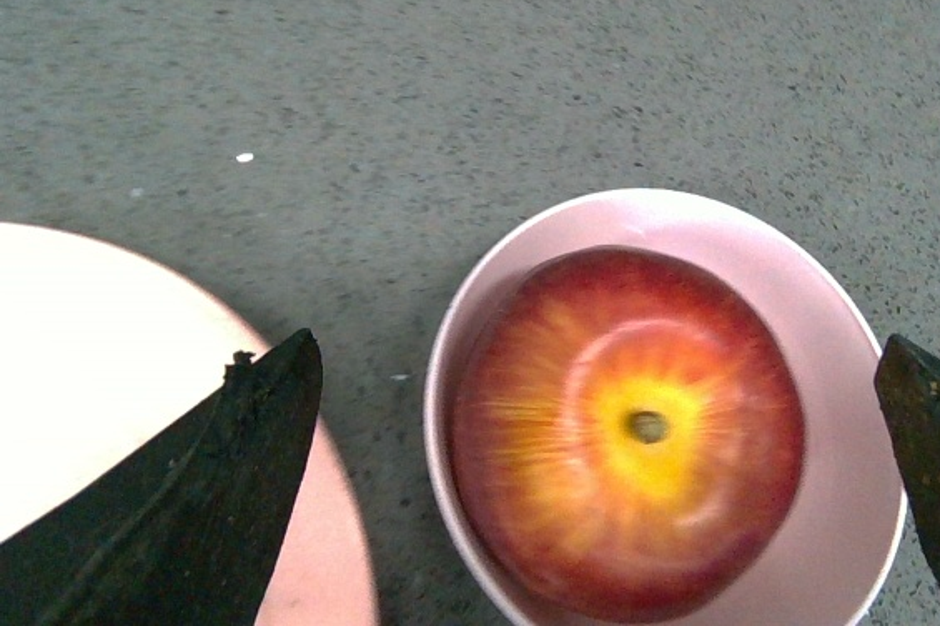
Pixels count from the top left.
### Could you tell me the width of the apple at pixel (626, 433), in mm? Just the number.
70

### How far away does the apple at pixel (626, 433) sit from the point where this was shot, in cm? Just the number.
12.6

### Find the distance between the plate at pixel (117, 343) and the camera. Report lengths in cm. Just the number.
16.9

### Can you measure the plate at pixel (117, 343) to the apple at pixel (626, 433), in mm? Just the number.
132

